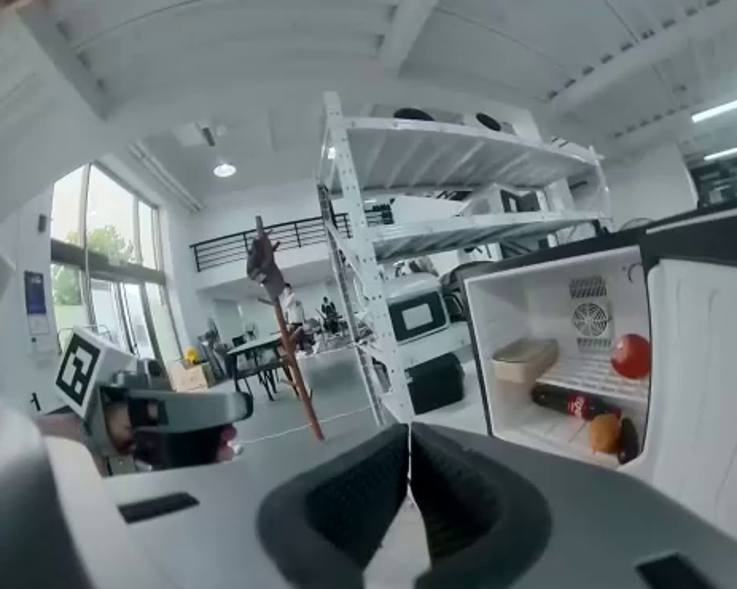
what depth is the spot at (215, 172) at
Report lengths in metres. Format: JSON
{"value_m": 4.76}
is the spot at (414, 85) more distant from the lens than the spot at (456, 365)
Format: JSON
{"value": true}
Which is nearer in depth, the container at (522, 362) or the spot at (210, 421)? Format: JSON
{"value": "spot at (210, 421)"}
